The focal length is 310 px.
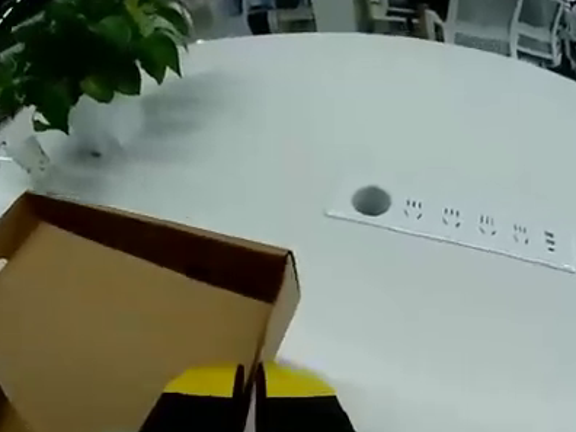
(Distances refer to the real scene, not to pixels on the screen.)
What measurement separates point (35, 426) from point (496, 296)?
0.362 metres

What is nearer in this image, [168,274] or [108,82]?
[168,274]

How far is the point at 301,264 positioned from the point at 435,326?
0.434 feet

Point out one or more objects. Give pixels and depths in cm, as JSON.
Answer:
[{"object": "box", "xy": [80, 354], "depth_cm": 14.4}, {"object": "socket strip", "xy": [479, 229], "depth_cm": 27.1}]

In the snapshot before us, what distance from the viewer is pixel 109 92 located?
14.08 inches

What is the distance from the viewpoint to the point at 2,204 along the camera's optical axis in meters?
0.467

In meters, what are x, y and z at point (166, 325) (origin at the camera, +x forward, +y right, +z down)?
(0.157, -0.067, 0.062)

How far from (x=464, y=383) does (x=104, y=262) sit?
288mm

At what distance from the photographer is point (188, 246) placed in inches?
6.34

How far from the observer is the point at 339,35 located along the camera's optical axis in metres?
0.698

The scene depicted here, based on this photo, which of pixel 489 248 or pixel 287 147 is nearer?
pixel 489 248

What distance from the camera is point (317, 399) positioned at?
81mm

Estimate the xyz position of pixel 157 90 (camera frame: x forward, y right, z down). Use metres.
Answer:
(0.639, -0.300, -0.300)

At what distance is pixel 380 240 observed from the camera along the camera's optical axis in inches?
11.10

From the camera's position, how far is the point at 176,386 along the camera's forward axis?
0.083m

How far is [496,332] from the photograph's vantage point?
203 mm

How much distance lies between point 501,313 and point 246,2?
176.92 inches

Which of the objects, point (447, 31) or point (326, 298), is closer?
point (326, 298)
